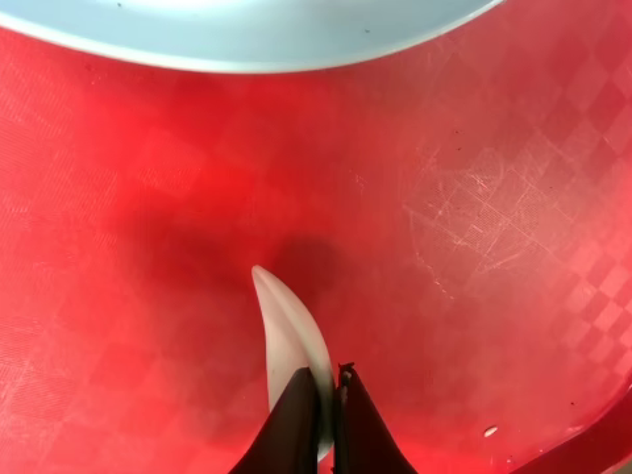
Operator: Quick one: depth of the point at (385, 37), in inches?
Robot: 3 inches
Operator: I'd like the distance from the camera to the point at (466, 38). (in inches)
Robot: 4 inches
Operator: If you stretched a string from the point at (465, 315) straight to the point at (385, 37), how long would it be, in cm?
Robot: 10 centimeters
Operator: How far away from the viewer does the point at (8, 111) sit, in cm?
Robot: 8 centimeters
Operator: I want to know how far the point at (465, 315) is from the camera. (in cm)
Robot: 14 centimeters
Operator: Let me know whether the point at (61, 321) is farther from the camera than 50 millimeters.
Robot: yes
